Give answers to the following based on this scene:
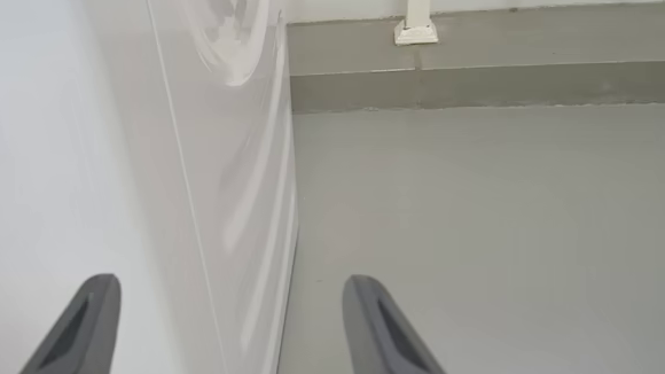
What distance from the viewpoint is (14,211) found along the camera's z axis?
8.00 inches

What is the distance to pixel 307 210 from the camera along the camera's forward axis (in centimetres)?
82.5

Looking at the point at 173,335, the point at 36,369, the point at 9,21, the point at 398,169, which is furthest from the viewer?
the point at 398,169

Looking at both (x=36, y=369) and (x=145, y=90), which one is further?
(x=145, y=90)

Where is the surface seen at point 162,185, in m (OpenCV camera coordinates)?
(-0.070, -0.001, 0.225)

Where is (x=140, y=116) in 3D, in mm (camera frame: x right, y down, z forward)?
(-71, -27, 203)

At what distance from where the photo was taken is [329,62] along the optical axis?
42.57 inches

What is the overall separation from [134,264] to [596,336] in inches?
22.16

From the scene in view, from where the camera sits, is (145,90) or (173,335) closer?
(145,90)

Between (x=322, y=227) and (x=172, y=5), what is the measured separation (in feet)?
1.88

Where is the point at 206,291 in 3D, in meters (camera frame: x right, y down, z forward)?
(-0.067, 0.057, 0.295)

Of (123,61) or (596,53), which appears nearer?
(123,61)

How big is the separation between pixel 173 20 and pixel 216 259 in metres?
0.14

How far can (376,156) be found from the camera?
0.94 meters

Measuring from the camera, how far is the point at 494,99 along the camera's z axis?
105.5 centimetres

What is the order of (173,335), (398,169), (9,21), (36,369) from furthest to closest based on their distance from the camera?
(398,169)
(173,335)
(9,21)
(36,369)

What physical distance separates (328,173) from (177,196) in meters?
0.66

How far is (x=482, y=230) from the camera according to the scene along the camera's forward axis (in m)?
0.79

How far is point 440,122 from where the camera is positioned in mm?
1031

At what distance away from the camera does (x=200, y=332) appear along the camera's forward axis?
281 millimetres

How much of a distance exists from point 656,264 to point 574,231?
0.09 metres

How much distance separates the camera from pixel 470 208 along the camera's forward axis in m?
0.82

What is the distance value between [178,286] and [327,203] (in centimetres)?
59.6
